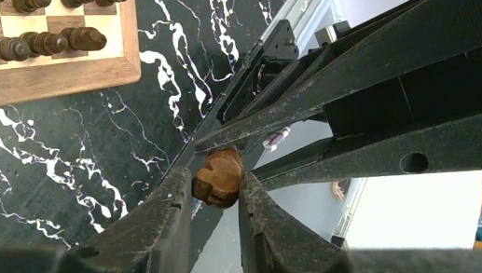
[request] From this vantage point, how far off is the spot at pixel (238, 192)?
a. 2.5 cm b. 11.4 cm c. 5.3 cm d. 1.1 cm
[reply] b
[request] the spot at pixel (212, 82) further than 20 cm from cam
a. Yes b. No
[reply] a
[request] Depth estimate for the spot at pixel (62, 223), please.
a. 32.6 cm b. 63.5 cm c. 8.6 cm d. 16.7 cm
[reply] a
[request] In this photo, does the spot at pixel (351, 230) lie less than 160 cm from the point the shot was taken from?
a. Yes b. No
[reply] a
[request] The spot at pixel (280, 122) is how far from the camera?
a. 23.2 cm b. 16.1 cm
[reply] b
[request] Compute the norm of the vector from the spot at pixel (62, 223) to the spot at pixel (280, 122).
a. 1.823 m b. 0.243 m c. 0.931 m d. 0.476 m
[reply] b
